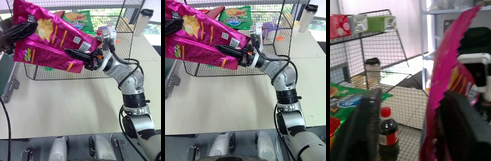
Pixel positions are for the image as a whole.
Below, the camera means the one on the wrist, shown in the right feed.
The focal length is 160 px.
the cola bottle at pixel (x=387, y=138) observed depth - 0.401 metres
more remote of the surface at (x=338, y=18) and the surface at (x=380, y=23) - the surface at (x=380, y=23)
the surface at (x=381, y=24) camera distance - 0.415 metres
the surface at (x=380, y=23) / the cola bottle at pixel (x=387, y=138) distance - 0.300 metres
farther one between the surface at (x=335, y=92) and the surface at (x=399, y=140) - the surface at (x=399, y=140)
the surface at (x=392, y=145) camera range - 0.416 metres
